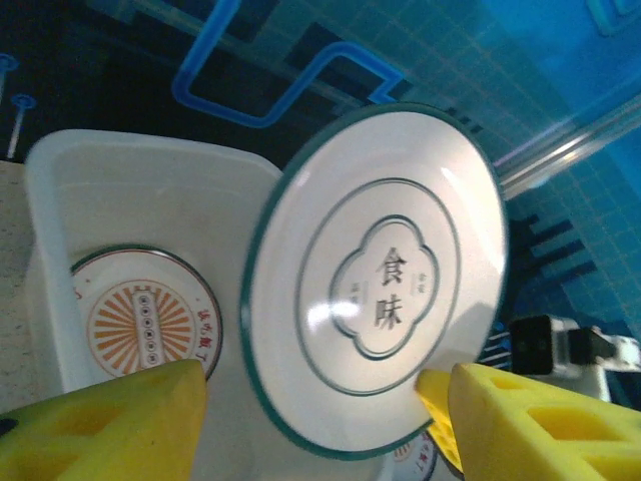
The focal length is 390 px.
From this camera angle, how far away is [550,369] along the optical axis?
0.814 feet

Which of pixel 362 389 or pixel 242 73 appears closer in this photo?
pixel 362 389

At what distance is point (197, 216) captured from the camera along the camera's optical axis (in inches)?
17.34

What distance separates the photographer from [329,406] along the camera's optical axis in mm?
188

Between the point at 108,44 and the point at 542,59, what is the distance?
0.514 metres

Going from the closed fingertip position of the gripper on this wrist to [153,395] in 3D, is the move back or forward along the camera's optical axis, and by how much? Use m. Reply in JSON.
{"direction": "back", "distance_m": 0.021}

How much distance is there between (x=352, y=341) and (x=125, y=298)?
1.005ft

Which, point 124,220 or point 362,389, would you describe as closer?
point 362,389

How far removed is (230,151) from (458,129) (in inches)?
9.45

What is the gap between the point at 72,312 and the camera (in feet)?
0.730

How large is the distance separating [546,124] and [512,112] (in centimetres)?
10.4

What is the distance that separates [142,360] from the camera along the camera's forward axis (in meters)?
0.392

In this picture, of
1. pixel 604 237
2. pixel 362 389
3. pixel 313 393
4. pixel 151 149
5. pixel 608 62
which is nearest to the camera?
pixel 313 393

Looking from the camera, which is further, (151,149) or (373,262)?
(151,149)

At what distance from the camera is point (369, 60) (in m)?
0.437

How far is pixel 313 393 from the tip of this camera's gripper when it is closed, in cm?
9.6

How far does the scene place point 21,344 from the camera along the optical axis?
1.130ft

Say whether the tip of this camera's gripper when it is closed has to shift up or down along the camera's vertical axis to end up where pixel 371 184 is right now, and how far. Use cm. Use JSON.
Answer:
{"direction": "up", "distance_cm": 6.0}

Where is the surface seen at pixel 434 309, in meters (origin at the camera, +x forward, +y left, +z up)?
(0.229, -0.067, -0.041)

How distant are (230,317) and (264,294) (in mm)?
355

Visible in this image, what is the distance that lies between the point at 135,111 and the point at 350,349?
35.4cm

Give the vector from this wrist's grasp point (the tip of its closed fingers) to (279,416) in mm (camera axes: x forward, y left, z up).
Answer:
(71, 18, -40)

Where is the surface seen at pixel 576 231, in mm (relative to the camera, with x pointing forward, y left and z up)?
(716, -474, 15)

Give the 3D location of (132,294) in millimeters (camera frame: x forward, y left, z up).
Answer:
(415, 201, -58)

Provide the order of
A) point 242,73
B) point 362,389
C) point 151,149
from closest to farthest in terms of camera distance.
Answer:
point 362,389 → point 151,149 → point 242,73

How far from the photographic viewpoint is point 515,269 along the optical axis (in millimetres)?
789

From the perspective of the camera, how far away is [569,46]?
0.500m
